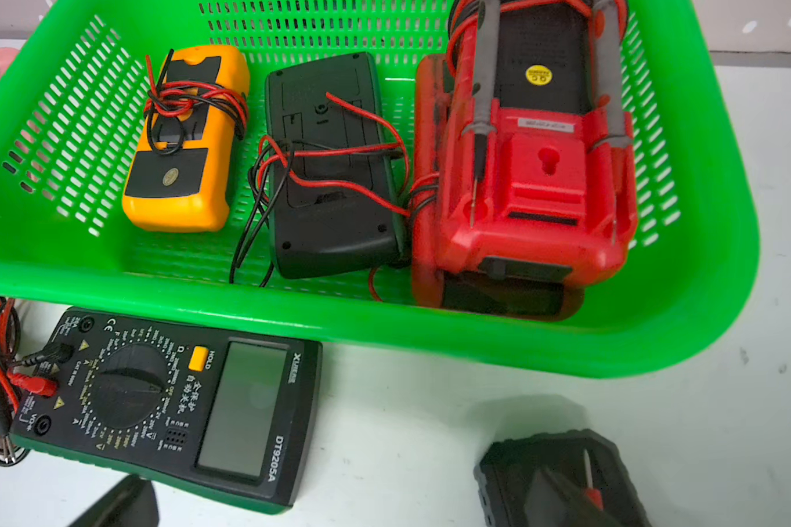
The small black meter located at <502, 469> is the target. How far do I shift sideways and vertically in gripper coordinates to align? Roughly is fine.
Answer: 8 cm right, then 7 cm down.
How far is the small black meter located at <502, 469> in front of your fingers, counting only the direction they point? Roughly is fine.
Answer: 6 cm.
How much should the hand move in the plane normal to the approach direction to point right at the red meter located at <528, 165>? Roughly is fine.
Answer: 8 cm right, then 5 cm up.
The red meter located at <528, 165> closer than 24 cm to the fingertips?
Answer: Yes.
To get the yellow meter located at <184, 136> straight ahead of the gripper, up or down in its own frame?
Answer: Up.
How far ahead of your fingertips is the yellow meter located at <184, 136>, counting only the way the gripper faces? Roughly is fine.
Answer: 22 cm.
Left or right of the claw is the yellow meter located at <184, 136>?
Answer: Left.
